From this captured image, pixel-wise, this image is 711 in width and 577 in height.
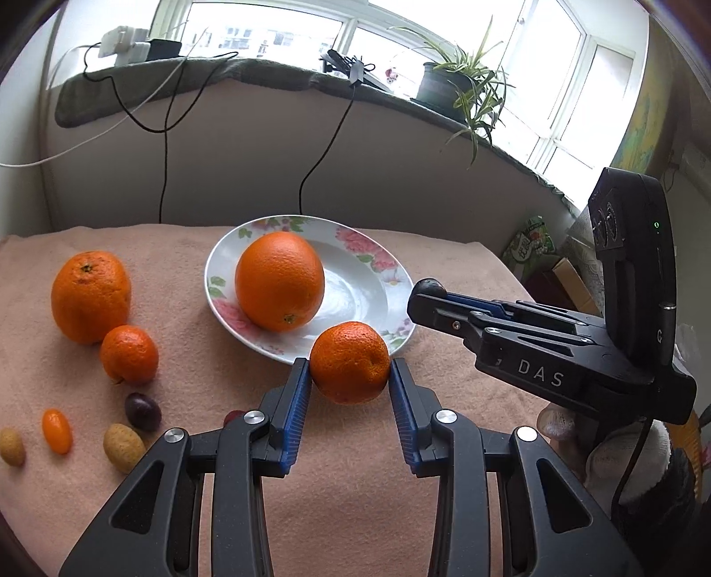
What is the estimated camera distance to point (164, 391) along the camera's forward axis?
138 mm

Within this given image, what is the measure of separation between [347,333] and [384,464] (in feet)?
0.33

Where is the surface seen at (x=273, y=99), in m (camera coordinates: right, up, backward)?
(-0.109, 0.276, -0.301)

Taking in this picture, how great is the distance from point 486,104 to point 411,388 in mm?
448

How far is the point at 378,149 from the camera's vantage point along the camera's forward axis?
41.7 cm

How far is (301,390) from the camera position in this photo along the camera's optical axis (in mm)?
94

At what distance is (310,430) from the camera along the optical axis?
6.14 inches

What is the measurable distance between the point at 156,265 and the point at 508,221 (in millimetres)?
821

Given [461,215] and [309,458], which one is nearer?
[309,458]

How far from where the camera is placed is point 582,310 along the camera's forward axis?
22.93 inches

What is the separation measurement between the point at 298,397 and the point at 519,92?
1.92 meters

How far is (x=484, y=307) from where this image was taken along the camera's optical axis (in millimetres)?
157

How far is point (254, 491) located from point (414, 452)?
0.04 m

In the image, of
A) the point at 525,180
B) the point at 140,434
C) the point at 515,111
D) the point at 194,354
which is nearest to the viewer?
the point at 140,434

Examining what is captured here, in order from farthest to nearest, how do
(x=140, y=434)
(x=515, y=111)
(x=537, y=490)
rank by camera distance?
(x=515, y=111)
(x=140, y=434)
(x=537, y=490)

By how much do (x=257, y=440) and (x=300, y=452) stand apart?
90 mm

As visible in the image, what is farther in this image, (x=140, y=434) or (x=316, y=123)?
(x=316, y=123)

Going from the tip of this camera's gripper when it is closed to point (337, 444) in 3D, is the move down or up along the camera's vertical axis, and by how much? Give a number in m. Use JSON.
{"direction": "down", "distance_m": 0.059}

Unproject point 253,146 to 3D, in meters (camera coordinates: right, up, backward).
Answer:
(-0.142, 0.218, -0.339)

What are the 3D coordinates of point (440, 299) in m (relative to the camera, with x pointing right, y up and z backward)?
(0.053, -0.003, -0.155)

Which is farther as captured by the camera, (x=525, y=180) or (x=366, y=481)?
(x=525, y=180)

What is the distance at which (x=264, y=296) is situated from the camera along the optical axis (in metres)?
0.16

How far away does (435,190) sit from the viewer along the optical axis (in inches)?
20.55

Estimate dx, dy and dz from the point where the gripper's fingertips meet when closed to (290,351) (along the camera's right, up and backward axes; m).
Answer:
(-0.038, -0.001, -0.038)

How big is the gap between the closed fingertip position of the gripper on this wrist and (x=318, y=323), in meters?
0.09

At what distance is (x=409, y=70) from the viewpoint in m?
0.89

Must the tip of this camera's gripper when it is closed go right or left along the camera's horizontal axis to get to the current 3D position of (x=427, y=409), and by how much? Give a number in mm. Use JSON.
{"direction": "right", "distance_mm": 25}
